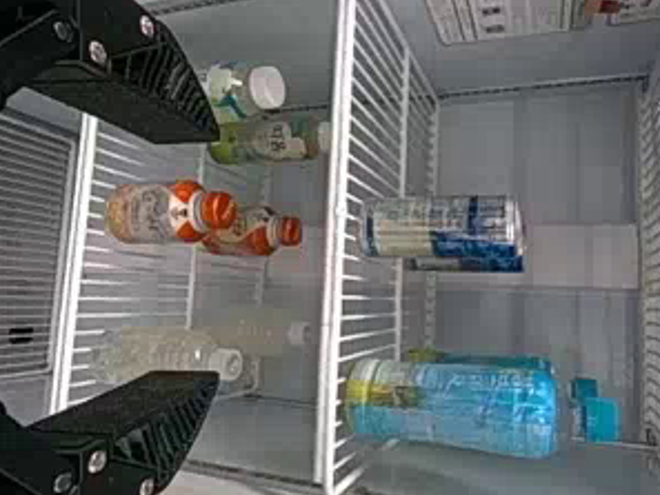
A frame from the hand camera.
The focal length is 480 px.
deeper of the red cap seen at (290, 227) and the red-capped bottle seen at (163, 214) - the red cap
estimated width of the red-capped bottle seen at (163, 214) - 5 centimetres
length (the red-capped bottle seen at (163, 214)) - 13 centimetres
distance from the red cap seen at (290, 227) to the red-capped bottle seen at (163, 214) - 17 centimetres
